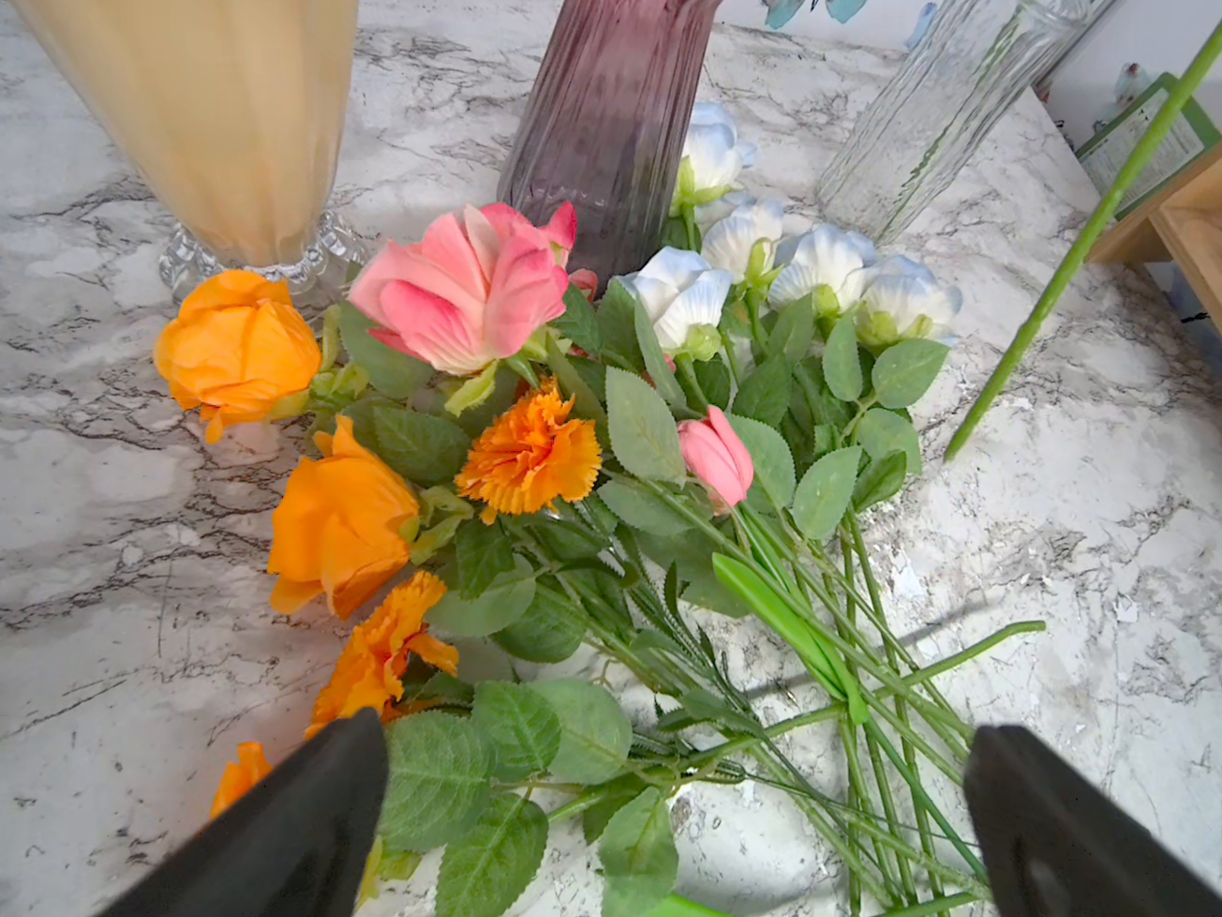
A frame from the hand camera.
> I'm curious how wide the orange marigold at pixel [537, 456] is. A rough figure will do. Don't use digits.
five centimetres
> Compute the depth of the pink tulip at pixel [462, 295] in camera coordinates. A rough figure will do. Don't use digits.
twenty-four centimetres
